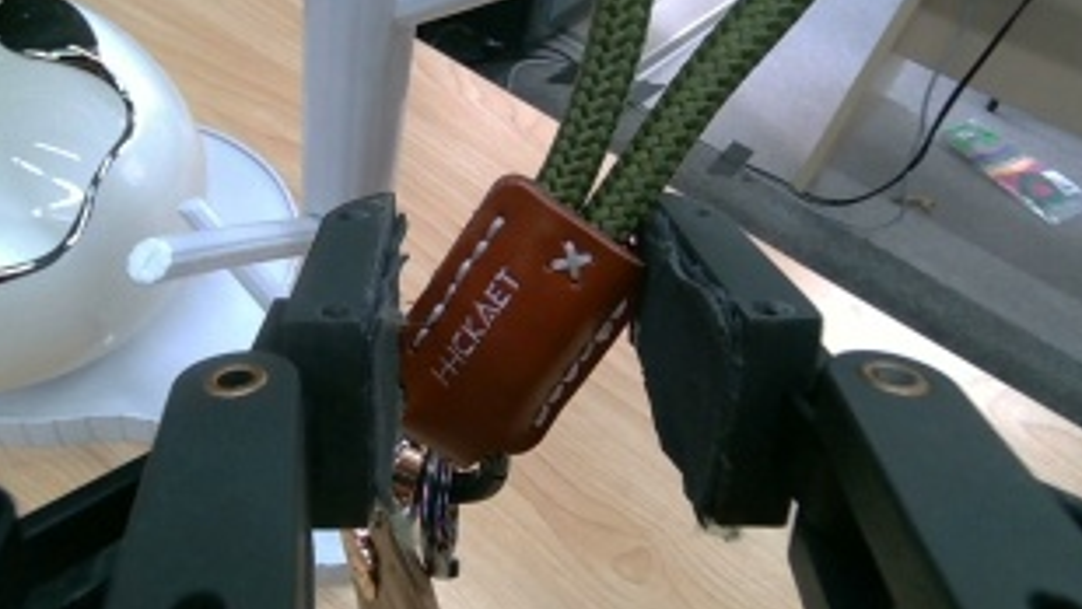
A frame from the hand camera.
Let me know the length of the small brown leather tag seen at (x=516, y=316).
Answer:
0.034 m, roughly.
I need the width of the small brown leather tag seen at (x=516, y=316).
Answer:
About 0.022 m.
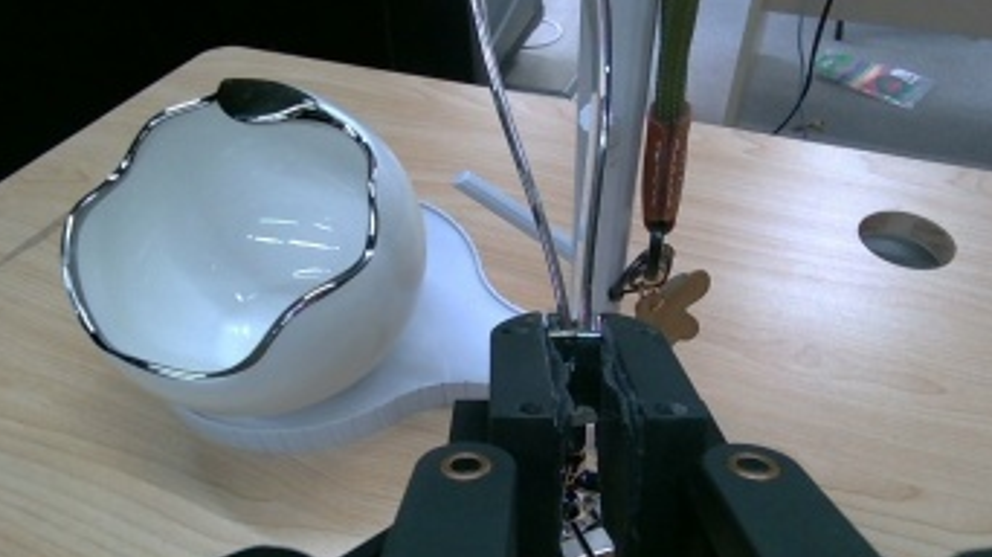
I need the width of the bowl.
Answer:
About 0.122 m.
